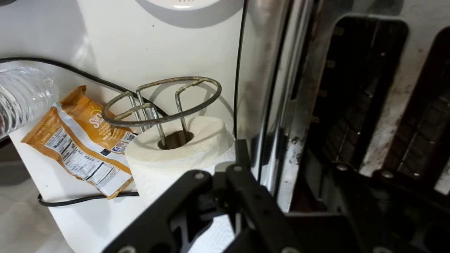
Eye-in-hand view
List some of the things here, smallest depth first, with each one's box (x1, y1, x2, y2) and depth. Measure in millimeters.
1. white paper towel roll: [125, 117, 232, 205], 268 mm
2. clear plastic bottle: [0, 67, 58, 138], 297 mm
3. orange snack bag: [21, 86, 135, 199], 327 mm
4. metal wire ring stand: [102, 77, 222, 147], 332 mm
5. black cable: [0, 57, 168, 117], 334 mm

